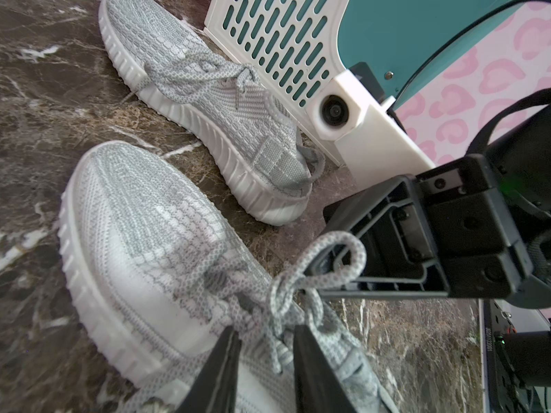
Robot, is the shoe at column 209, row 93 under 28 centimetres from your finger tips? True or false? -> True.
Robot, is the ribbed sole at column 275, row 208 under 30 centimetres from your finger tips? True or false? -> True.
